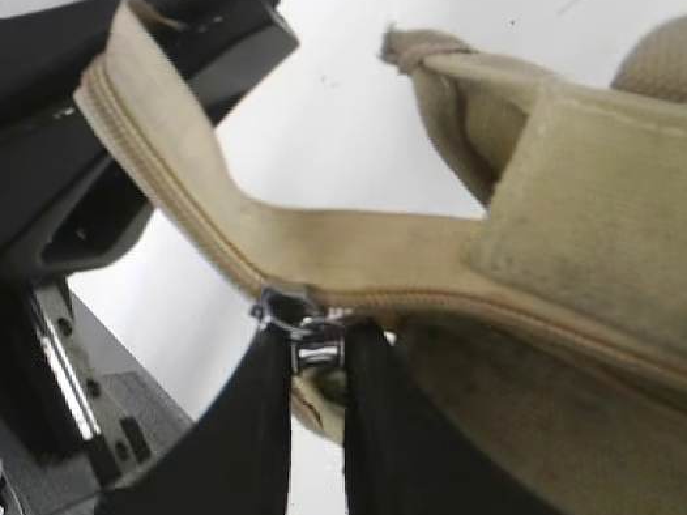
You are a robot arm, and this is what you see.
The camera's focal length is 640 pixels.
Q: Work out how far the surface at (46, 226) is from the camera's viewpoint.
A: About 12.3 cm.
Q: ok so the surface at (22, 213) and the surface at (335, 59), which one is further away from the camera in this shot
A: The surface at (335, 59).
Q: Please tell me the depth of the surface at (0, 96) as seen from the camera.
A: About 11.9 cm.
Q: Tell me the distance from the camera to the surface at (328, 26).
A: About 38.4 cm.
